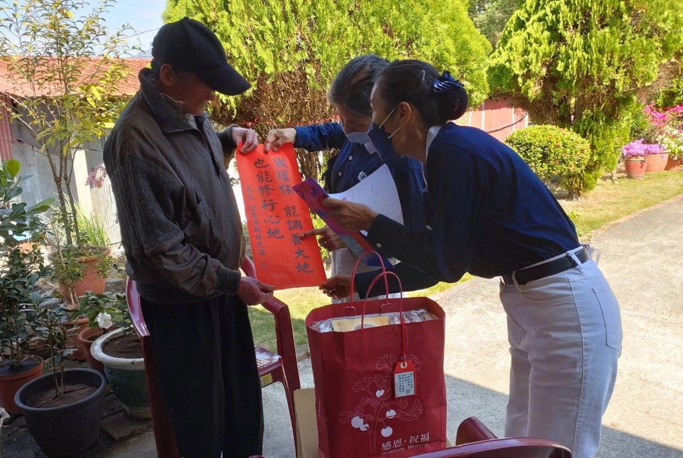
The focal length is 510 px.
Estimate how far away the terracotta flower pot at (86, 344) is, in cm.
317.6
